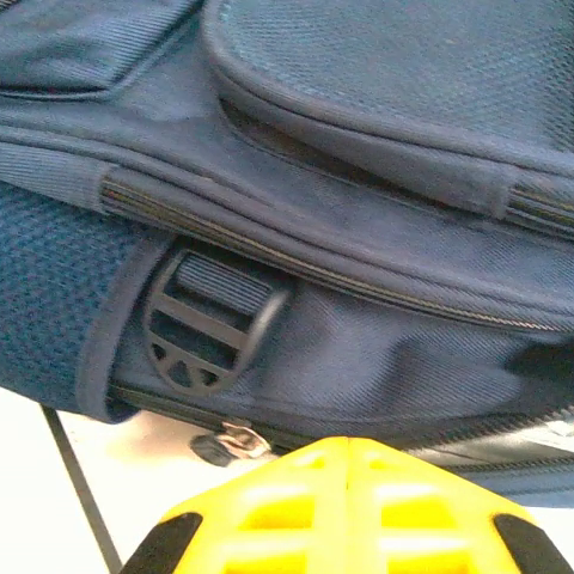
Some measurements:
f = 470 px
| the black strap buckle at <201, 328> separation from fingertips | 46 mm |
